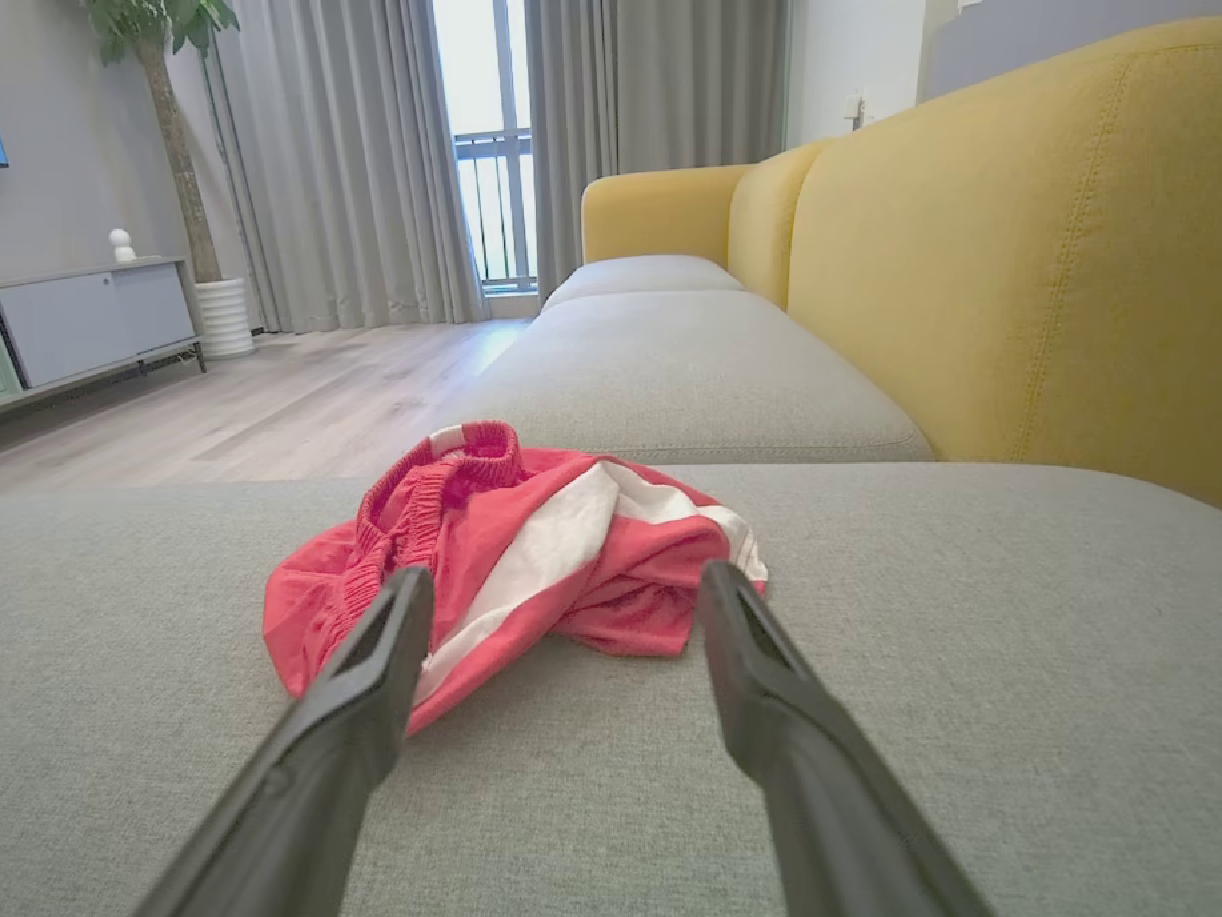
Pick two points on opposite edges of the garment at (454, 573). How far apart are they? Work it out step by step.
Real span ≈ 22.1 cm
Opposite edges: (263, 630), (711, 497)
Span in pixels = sqrt((711 - 263)^2 + (630 - 497)^2) = 467 px
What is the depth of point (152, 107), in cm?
308.4
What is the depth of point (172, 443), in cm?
201.0
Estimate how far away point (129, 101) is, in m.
2.94
